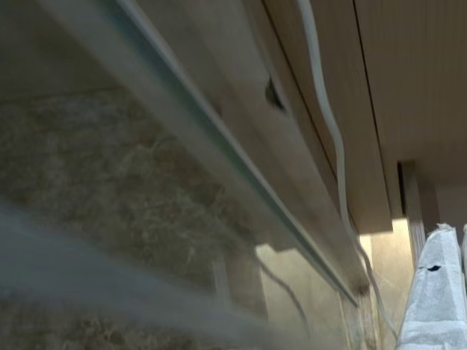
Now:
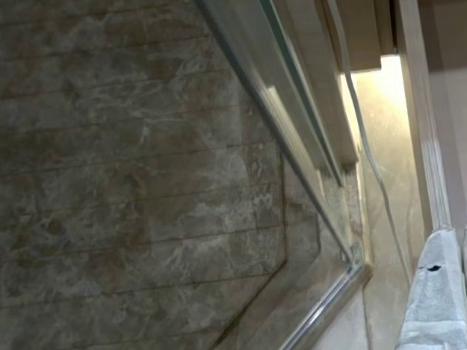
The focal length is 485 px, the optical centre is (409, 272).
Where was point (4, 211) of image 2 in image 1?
[73, 323]
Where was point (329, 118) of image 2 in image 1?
[352, 269]
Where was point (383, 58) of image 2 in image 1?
[394, 222]
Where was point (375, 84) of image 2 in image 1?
hidden
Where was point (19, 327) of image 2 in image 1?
out of view
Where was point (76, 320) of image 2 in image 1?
out of view
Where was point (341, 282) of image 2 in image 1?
out of view
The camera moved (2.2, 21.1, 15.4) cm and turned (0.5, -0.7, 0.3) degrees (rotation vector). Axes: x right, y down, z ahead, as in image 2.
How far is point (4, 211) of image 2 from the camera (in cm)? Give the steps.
In image 1: (73, 323)
Lens distortion: small
With the camera's turn undone = (73, 323) rotated by (-0.5, 0.7, -0.3) degrees = (82, 329)
Shift in y = 329 - 211 = 118 px
Pixels from centre = 329 - 272 = 57 px
Depth = (focal length * move down - pixels from centre * move ahead) / shift = (485 * 21.1 - 57 * 15.4) / 118 = (10233.5 - 877.8) / 118 = 9355.7 / 118 = 79.3 cm
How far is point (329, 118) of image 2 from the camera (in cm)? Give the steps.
In image 1: (352, 269)
Lens distortion: small
With the camera's turn undone = (352, 269) rotated by (-0.5, 0.7, -0.3) degrees = (358, 274)
Shift in y = 274 - 118 = 156 px
Pixels from centre = 274 - 272 = 2 px
Depth = (focal length * move down - pixels from centre * move ahead) / shift = (485 * 21.1 - 2 * 15.4) / 156 = (10233.5 - 30.8) / 156 = 10202.7 / 156 = 65.4 cm
